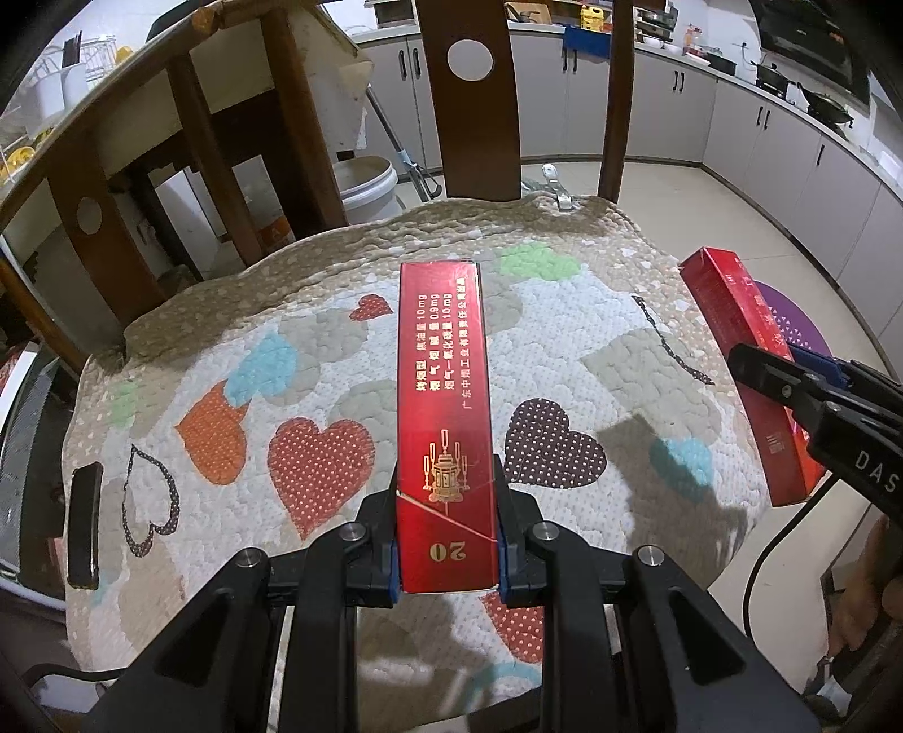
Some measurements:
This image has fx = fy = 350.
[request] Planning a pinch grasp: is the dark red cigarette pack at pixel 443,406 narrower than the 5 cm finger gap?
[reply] Yep.
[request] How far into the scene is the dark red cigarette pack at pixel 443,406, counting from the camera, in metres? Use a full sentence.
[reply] The estimated depth of the dark red cigarette pack at pixel 443,406 from the camera is 0.084 m.
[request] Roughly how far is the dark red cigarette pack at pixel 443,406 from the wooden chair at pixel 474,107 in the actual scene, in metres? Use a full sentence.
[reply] The dark red cigarette pack at pixel 443,406 and the wooden chair at pixel 474,107 are 0.357 m apart.
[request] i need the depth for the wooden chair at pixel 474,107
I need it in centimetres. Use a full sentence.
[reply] The wooden chair at pixel 474,107 lies at roughly 28.8 cm from the camera.
